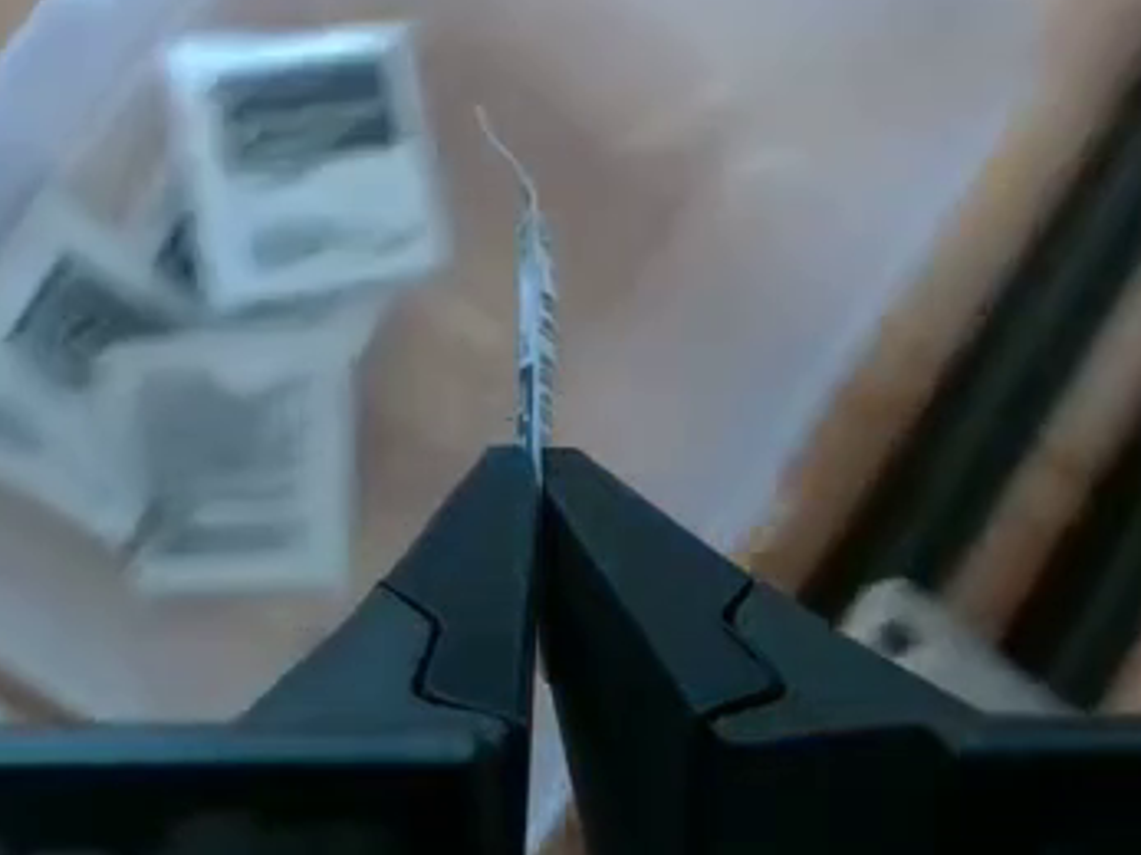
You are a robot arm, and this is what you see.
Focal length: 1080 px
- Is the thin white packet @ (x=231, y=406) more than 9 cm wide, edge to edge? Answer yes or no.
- no
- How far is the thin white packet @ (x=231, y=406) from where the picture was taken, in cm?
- 21.9 cm
